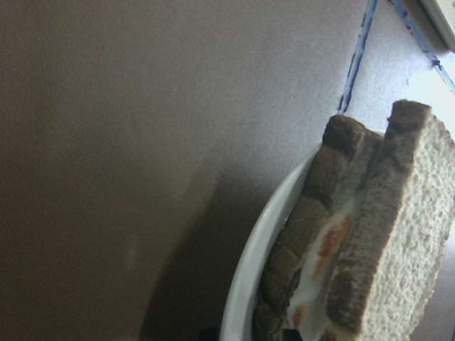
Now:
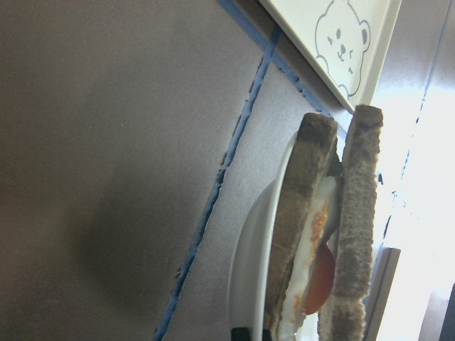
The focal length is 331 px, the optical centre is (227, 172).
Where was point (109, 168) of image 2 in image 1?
[235, 108]
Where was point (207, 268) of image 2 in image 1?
hidden
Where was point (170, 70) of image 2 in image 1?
out of view
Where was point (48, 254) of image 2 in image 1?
[183, 205]
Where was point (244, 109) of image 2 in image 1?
[357, 46]
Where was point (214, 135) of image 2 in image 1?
[330, 75]
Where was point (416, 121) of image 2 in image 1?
out of view
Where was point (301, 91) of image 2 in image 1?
[408, 28]
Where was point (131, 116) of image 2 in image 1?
[254, 48]
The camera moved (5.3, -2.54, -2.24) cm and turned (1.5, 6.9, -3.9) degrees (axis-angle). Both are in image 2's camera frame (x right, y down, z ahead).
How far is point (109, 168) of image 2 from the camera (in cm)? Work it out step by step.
In image 1: (235, 108)
Lens distortion: small
Corrected for the turn = (235, 108) rotated by (-1.5, -6.9, 3.9) degrees = (199, 116)
Parallax in x = 199 − 109 = 90 px
Pixels from centre = 199 − 227 = -28 px
Depth = (focal length × move right − pixels from centre × move ahead) / parallax = (331 × 5.3 − (-28) × (-2.24)) / 90 = (1754.3 − 62.72) / 90 = 1691.58 / 90 = 18.8 cm
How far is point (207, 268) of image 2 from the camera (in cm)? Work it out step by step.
In image 1: hidden, so can't triangulate
Depth by eye ≈ 25.2 cm
